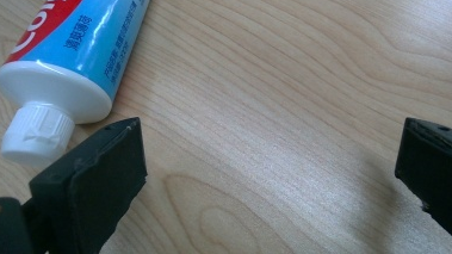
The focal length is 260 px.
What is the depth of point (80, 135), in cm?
11.0
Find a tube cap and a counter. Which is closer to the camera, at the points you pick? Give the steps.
Tube cap: at (32, 134), depth ≈ 8.3 cm
Counter: at (304, 75), depth ≈ 12.8 cm
Compare the depths: 8.3 < 12.8
Closer to the camera: tube cap
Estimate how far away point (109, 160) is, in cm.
6.7
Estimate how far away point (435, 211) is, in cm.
7.0
